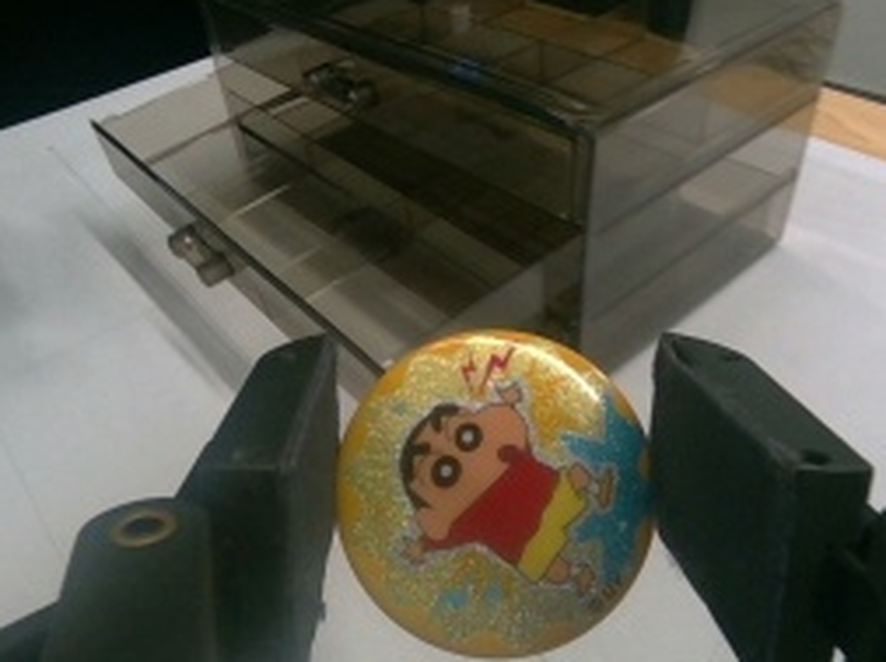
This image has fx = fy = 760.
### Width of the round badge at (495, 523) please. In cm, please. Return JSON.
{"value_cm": 3.5}

